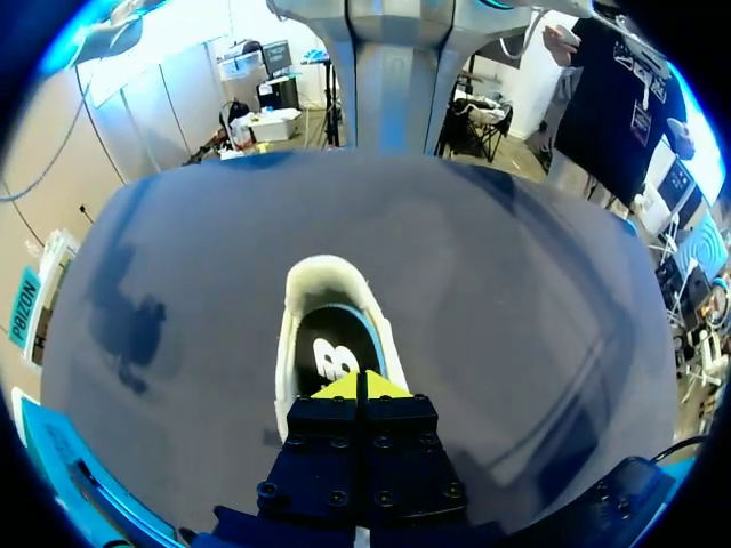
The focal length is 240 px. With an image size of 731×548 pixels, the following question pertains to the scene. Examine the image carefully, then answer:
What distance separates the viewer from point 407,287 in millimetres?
258

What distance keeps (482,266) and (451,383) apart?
148mm

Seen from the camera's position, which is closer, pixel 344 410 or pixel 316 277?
pixel 344 410

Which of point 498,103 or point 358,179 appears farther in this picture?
point 498,103

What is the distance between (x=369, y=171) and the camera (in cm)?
36.7

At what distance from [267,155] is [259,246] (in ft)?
0.791

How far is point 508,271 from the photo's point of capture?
0.270 m

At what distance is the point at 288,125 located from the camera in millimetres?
1816

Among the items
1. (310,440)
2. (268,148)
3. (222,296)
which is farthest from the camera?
(268,148)

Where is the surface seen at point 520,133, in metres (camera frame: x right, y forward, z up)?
(1.987, 2.153, 1.860)

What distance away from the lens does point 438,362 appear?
21.5 centimetres

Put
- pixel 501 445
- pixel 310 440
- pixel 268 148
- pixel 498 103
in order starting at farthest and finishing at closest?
pixel 268 148, pixel 498 103, pixel 501 445, pixel 310 440

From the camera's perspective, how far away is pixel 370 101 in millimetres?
555

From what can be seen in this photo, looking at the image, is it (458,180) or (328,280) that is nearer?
(328,280)

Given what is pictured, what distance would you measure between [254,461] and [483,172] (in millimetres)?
543

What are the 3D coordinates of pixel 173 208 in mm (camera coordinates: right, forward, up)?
(-366, 343, 137)

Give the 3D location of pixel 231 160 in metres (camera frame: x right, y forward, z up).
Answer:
(-0.280, 0.411, 0.253)

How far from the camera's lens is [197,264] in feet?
0.902

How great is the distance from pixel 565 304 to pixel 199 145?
2926 millimetres

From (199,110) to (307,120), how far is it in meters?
1.233

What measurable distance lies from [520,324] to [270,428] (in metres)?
0.285

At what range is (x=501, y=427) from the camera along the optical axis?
0.579ft

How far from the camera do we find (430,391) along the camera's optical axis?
20.1 centimetres
